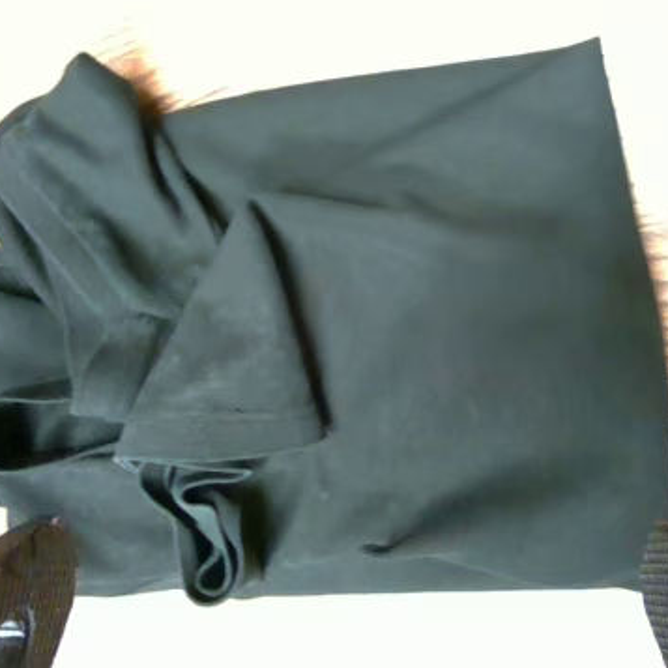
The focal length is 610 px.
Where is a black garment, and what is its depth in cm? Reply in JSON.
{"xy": [294, 343], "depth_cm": 24.8}
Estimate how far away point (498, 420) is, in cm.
23.7
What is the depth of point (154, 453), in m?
0.243
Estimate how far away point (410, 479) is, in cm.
24.9
